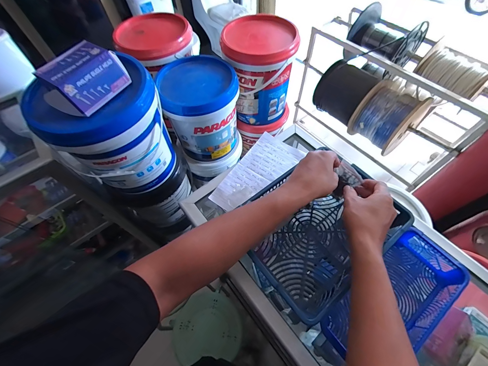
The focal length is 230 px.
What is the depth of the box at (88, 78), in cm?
51.7
